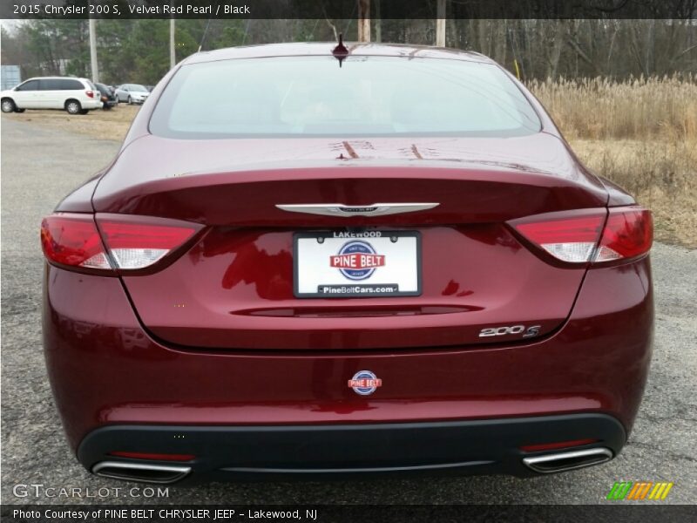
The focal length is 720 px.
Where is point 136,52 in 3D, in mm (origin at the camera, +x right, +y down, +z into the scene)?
(-23040, -22661, 78000)

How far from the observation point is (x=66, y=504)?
2.46 m

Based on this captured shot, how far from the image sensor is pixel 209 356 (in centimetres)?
181

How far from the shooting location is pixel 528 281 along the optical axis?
1.87m

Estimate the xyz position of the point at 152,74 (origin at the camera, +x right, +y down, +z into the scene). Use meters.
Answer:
(-21.39, -20.34, 78.19)

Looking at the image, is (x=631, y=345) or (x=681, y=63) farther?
(x=681, y=63)

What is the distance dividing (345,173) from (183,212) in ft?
1.38

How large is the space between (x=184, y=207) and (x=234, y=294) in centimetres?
25

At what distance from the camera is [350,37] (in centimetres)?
3803

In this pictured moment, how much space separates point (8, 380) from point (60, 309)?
71.8 inches

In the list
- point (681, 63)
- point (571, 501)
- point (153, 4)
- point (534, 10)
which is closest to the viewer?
point (571, 501)

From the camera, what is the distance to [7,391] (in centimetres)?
334

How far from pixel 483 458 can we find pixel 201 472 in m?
0.74

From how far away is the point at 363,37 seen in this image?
21.8 m

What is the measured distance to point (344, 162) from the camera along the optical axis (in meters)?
1.86

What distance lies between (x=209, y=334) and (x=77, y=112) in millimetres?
40718

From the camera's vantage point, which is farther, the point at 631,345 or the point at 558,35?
the point at 558,35

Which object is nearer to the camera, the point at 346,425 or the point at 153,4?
the point at 346,425

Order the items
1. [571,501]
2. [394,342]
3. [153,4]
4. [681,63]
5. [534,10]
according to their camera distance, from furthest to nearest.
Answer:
[153,4] > [534,10] > [681,63] > [571,501] > [394,342]

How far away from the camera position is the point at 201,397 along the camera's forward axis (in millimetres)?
1822

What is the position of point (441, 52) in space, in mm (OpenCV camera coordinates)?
(399, -898, 3090)

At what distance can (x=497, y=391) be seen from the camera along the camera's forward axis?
6.07 feet

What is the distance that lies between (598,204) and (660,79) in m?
11.6
